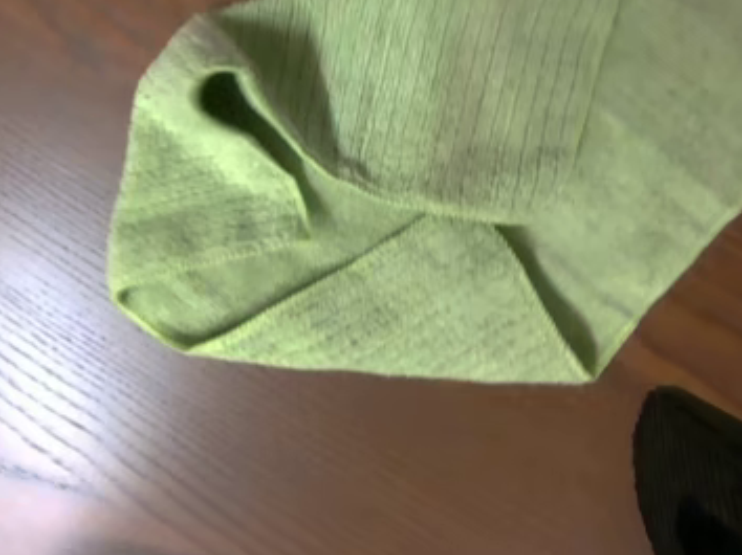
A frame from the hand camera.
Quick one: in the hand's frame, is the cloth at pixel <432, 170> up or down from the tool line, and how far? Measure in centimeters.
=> Go 5.1 cm down.
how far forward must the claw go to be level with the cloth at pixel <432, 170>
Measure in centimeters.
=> 21.3 cm forward.
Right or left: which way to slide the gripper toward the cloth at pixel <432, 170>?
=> Right, as far as I can tell.
